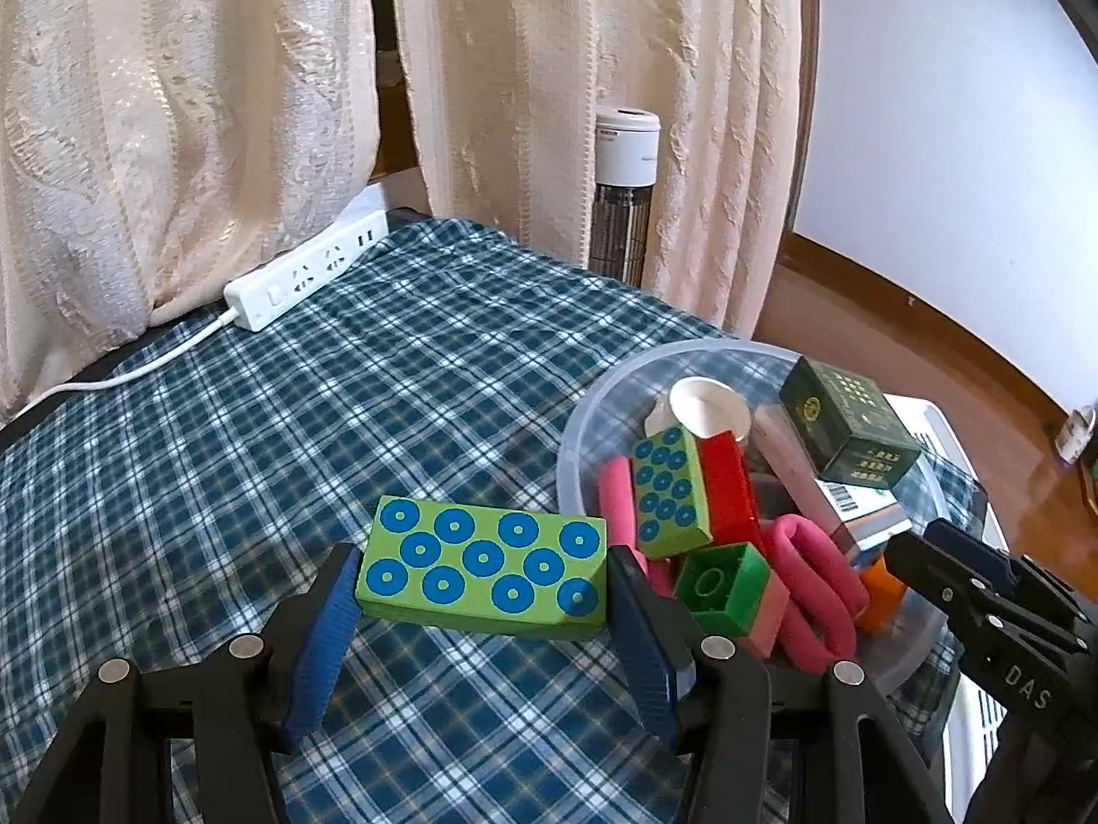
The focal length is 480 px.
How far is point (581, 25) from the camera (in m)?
0.36
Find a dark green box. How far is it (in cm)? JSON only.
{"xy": [851, 431], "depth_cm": 17.2}
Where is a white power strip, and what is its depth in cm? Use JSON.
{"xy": [290, 277], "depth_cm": 39.0}
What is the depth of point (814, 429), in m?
0.20
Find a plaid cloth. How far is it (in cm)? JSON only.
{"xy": [467, 771], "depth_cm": 14.9}
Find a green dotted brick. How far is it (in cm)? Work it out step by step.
Location: (437, 564)
Endpoints: (363, 556), (606, 582)
Apparent size = √((606 - 363)² + (582 - 556)²) = 244 px
True size ≈ 5.9 cm
Distance = focal length × true size / apparent size = 480 × 5.9 / 244 = 11.6 cm
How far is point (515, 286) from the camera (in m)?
0.40
